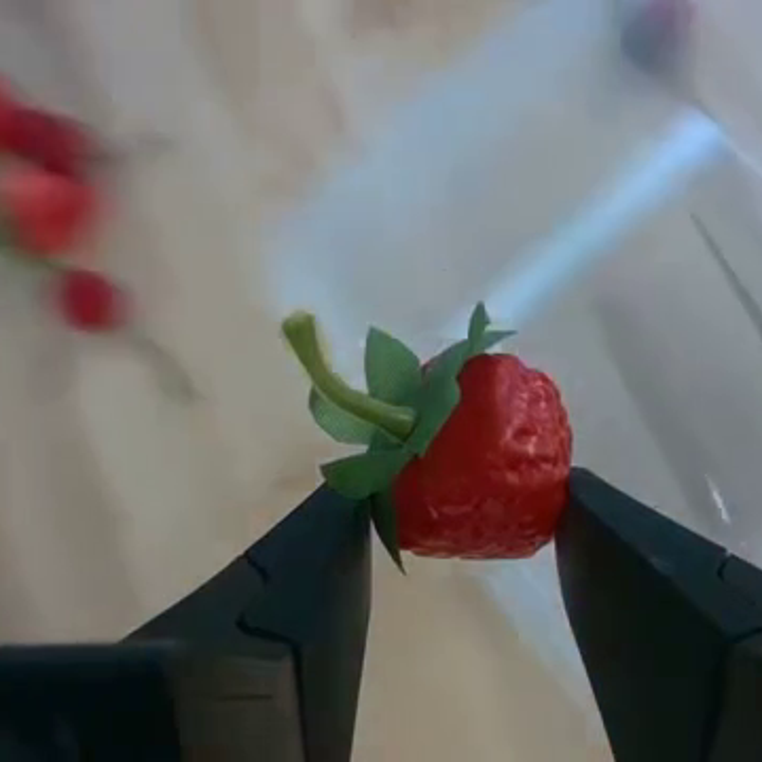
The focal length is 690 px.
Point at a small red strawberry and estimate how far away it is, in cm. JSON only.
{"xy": [43, 202], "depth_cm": 25.0}
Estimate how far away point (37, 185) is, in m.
0.253
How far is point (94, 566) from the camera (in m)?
0.244
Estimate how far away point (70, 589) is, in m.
0.245
